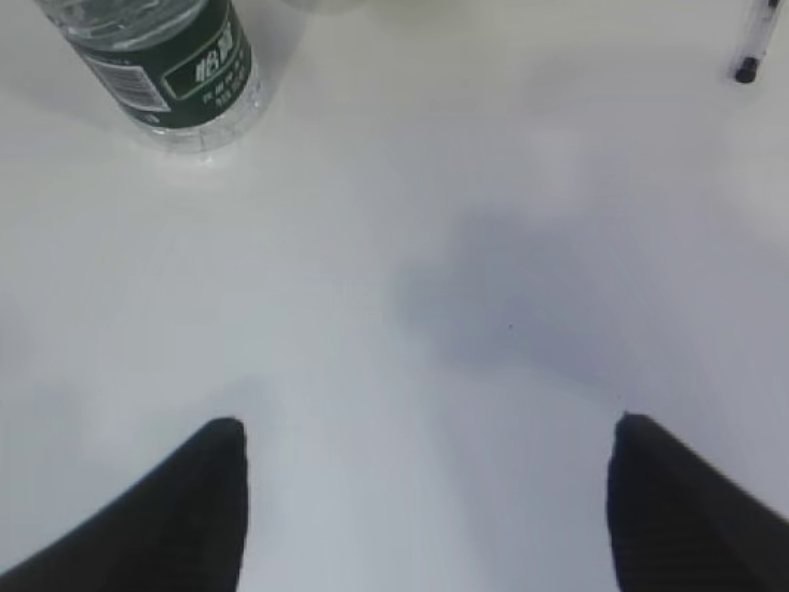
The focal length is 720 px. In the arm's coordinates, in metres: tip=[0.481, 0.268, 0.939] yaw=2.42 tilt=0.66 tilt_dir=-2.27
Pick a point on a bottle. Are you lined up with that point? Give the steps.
Bottle: pixel (139, 28)
Going straight down, the gripper lands at: (426, 485)
Error right in the image ~ -0.092 m
Error up in the image ~ 0.138 m
Image right, in the arm's axes = (cos(yaw), sin(yaw)) = (cos(2.42), sin(2.42)) = (-0.751, 0.661)
Image up, in the arm's axes = (-sin(yaw), cos(yaw)) = (-0.661, -0.751)
Move = error right * image right + error up * image up = -0.092 * (-0.751, 0.661) + 0.138 * (-0.661, -0.751) = (-0.022, -0.164) m
Target = tip + move = (0.481, 0.268) + (-0.022, -0.164) = (0.459, 0.104) m
Distance to move = sqrt((-0.022)**2 + (-0.164)**2) = 0.165 m
Lined up (within 0.02 m)? 0.165 >= 0.02, so no
